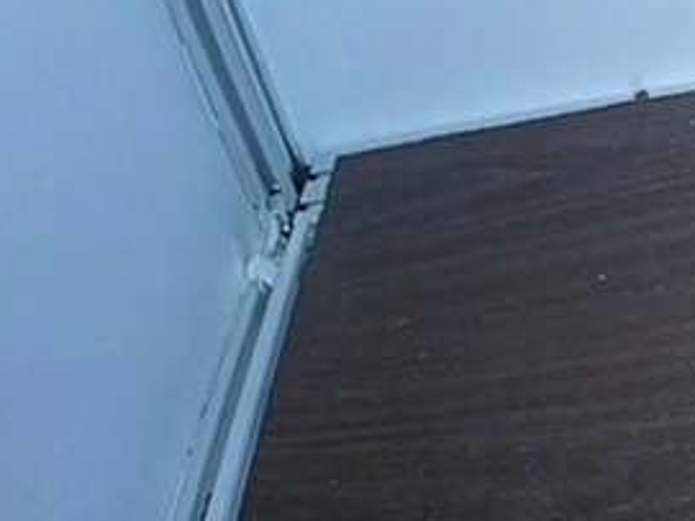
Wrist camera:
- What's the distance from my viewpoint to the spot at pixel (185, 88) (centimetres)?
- 44 cm.
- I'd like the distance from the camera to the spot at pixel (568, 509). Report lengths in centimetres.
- 26 cm.
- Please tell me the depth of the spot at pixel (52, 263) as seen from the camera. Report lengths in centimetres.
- 32 cm.
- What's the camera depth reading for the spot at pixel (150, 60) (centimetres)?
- 41 cm.
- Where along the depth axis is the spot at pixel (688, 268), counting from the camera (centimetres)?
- 33 cm.
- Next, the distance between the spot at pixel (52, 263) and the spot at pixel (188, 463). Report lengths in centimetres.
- 10 cm.
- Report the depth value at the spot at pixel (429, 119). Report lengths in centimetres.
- 50 cm.
